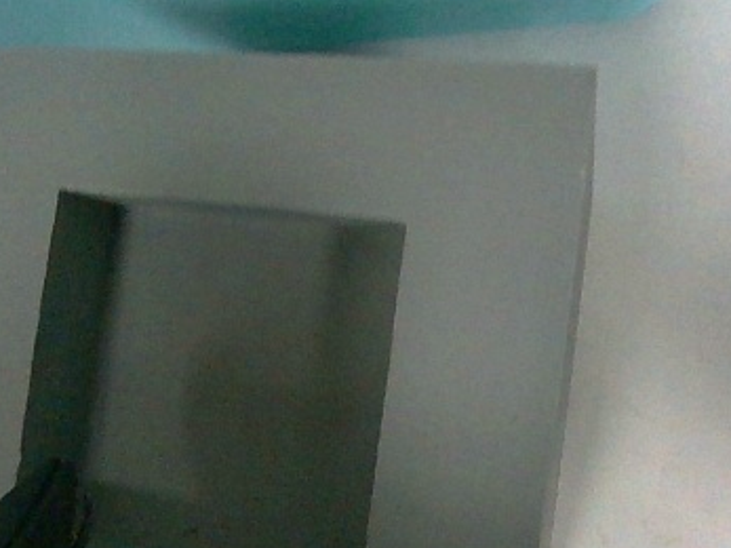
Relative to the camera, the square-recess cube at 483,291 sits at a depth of 10.4 cm.
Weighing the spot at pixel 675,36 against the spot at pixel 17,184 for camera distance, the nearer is the spot at pixel 17,184.
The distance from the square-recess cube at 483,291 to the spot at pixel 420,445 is 2.0 cm.
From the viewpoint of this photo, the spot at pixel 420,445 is 10.3 cm away.
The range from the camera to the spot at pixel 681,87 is 17.8 cm.
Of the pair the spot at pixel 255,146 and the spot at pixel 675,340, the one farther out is the spot at pixel 675,340.
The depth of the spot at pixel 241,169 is 11.4 cm.
